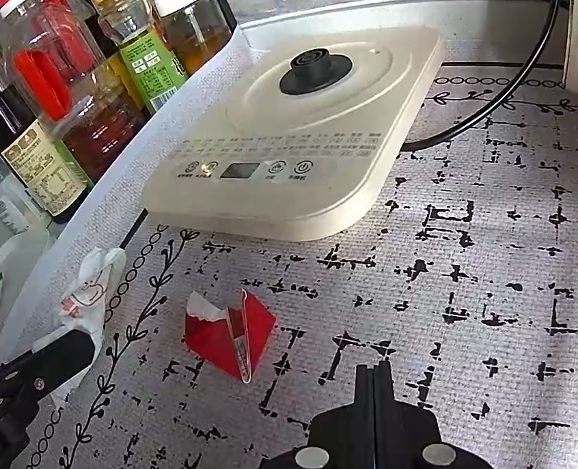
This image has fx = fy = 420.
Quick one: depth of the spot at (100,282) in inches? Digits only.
8.1

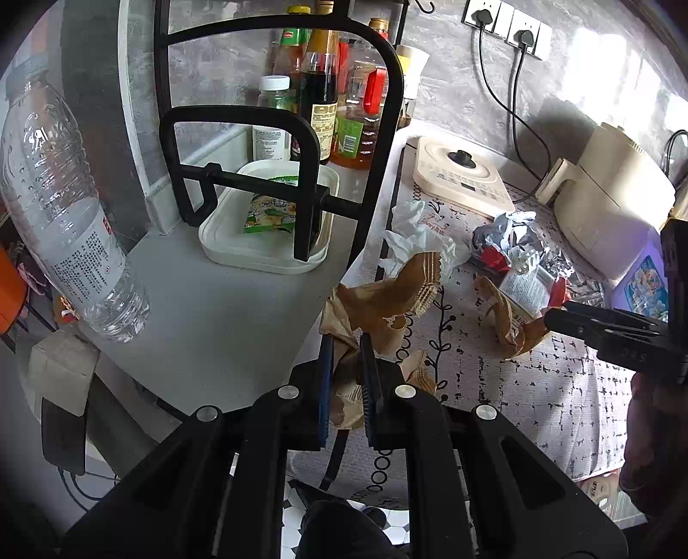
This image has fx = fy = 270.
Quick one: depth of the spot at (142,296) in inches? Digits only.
6.9

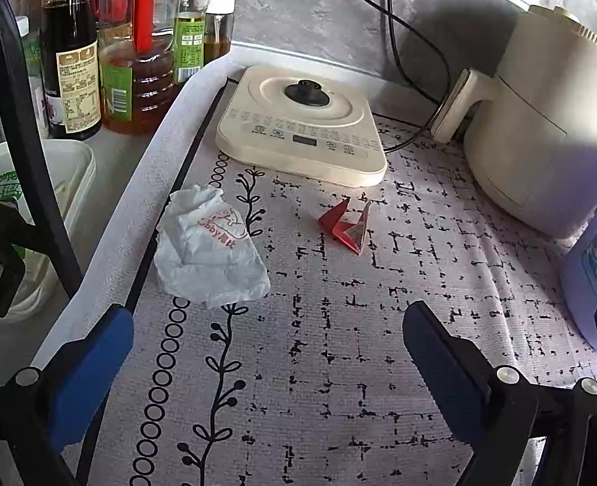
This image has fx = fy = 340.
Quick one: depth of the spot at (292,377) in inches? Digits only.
7.6

